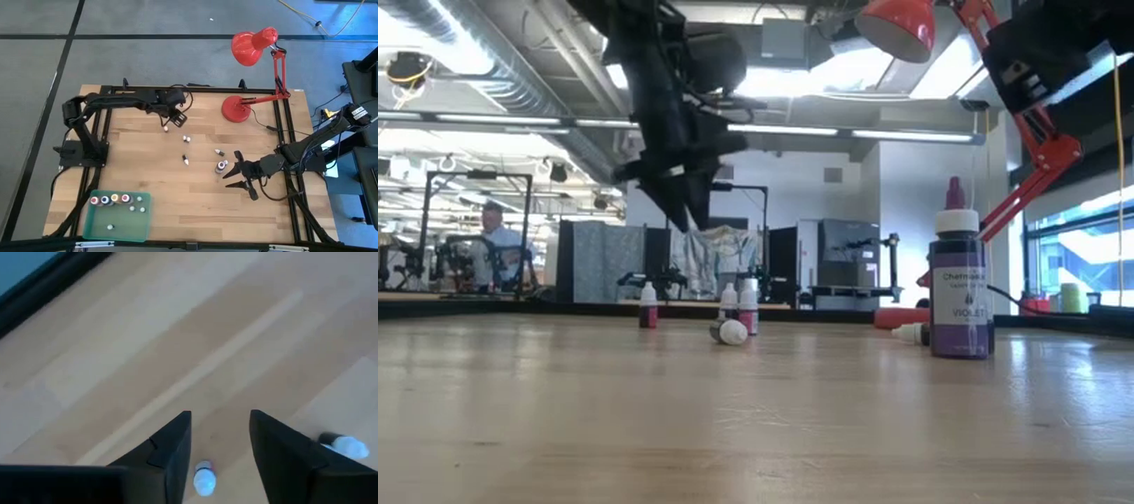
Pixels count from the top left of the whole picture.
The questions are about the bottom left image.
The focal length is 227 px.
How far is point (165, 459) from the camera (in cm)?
6.2
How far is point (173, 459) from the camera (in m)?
0.066
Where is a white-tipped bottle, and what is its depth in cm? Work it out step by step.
Position in the image: (204, 479)
Edge pixels: (193, 478), (216, 478)
Size in pixels = 216 − 193 = 23 px
Real size ≈ 1.9 cm
Distance = focal length × real size / size in pixels = 227 × 1.9 / 23 = 18.8 cm
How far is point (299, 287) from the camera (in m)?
0.227
